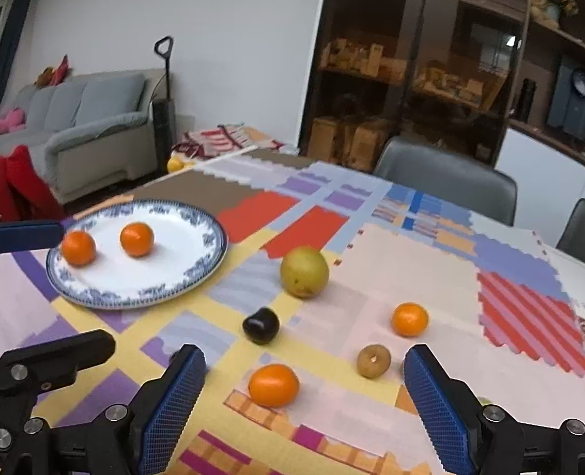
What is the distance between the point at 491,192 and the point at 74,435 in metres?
0.817

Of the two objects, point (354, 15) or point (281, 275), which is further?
point (354, 15)

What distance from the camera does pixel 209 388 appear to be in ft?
0.682

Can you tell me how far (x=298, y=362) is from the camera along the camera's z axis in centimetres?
24.1

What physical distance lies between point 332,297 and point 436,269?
17.4cm

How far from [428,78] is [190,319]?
1347mm

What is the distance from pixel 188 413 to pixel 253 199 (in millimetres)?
429

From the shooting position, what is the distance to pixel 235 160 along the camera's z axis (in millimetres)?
676

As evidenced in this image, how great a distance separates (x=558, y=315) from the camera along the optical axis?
33.7 centimetres

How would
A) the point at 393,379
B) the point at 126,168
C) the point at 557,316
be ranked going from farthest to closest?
the point at 126,168, the point at 557,316, the point at 393,379

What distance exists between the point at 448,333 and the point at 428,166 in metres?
0.519

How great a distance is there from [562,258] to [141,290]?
0.780 m

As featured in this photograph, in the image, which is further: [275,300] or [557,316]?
[557,316]

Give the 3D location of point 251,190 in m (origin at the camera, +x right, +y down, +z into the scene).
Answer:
(-0.070, -0.079, 0.534)

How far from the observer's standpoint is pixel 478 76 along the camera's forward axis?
104.2cm

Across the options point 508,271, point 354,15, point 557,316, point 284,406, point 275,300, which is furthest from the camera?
point 354,15

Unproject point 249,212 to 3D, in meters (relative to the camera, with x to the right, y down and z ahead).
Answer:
(-0.063, -0.036, 0.461)

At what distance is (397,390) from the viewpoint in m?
0.225

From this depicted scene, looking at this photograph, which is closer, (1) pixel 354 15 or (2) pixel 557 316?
(2) pixel 557 316

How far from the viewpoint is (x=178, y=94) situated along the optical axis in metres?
1.927

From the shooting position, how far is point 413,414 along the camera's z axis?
20.5 cm

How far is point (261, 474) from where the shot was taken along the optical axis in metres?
0.156

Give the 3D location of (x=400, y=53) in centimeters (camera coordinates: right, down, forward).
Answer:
(43.5, -77.6, 111.5)
